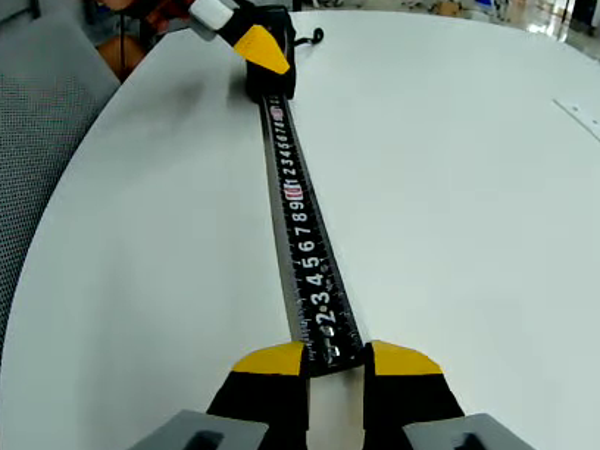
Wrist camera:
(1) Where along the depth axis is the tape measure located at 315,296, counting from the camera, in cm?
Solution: approx. 12.8 centimeters
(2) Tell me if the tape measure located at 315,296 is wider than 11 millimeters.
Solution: yes
